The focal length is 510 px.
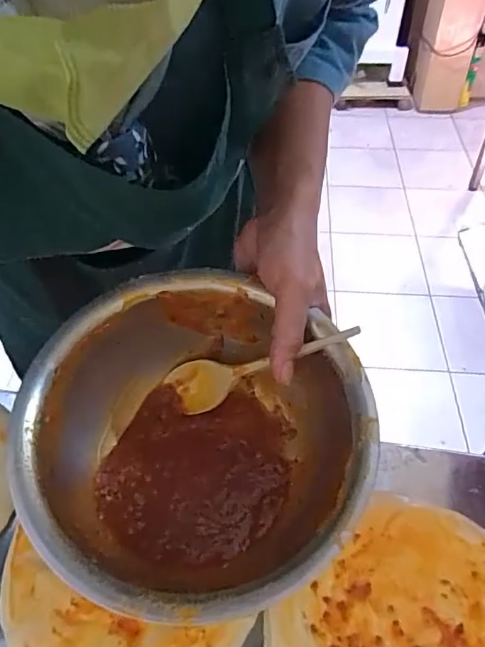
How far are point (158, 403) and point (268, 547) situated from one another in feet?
0.41

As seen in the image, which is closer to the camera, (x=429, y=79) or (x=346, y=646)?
(x=346, y=646)

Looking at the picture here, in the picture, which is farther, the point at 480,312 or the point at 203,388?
the point at 480,312

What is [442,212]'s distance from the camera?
1.94 meters

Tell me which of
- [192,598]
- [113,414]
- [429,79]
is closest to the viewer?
[192,598]

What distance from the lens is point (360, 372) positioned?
0.29 meters

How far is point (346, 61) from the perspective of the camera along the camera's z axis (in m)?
0.39

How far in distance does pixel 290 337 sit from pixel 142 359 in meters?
0.12

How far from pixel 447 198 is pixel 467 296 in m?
0.61

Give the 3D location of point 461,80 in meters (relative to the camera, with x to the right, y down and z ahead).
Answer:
(1.040, -1.152, 2.407)

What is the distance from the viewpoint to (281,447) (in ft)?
1.15

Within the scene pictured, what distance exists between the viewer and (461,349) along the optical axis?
57.39 inches

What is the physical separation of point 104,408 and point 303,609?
0.675ft

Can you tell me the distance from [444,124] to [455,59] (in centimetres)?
31.3

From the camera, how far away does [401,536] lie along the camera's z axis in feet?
1.32

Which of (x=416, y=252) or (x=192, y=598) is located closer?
(x=192, y=598)

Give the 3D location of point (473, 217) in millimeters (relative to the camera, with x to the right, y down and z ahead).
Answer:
(894, -410, 1964)

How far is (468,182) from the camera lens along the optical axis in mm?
2073

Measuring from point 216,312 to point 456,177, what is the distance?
209.1 centimetres

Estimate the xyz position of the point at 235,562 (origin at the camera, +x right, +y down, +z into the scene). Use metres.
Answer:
(-0.004, 0.139, 0.293)

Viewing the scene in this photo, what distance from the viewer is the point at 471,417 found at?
1.32 meters

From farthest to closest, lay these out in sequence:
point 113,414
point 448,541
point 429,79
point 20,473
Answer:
point 429,79 → point 448,541 → point 113,414 → point 20,473

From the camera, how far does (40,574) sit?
38.3cm
